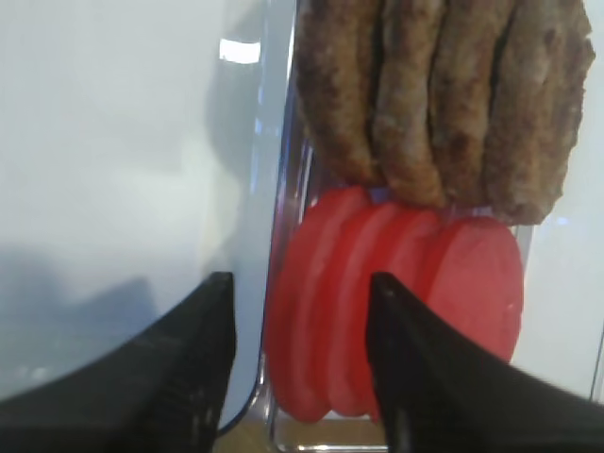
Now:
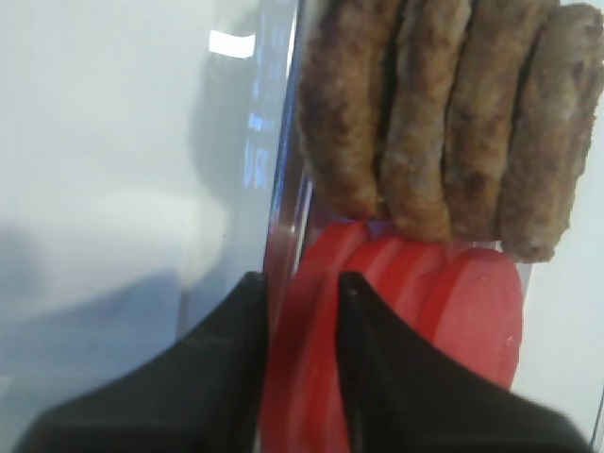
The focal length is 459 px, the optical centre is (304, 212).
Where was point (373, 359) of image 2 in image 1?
on the gripper
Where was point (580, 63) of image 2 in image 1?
[552, 31]
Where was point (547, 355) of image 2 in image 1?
[551, 325]
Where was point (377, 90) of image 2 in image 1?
[365, 58]
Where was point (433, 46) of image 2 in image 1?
[413, 18]
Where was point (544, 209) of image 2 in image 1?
[524, 166]
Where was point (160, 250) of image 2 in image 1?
[180, 221]
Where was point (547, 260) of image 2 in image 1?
[538, 221]
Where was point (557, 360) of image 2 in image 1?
[561, 331]
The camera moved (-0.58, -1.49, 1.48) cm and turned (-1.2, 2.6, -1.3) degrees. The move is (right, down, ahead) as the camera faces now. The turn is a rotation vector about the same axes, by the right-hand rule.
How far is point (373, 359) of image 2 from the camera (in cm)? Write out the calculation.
In image 1: it moves with the camera, so can't triangulate
Depth ≈ 7.6 cm
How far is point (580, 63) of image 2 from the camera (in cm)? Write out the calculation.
In image 1: (552, 31)
Lens distortion: small
Without the rotation = (552, 31) rotated by (1.2, -2.6, 1.3) degrees = (532, 30)
Parallax in x = 532 - 580 = -48 px
Pixels from centre = 532 - 304 = 228 px
Depth = (focal length × move right - pixels from centre × move ahead) / parallax = (459 × (-0.58) - 228 × 1.48) / (-48) = (-266.22 - 337.44) / (-48) = -603.66 / (-48) = 12.6 cm
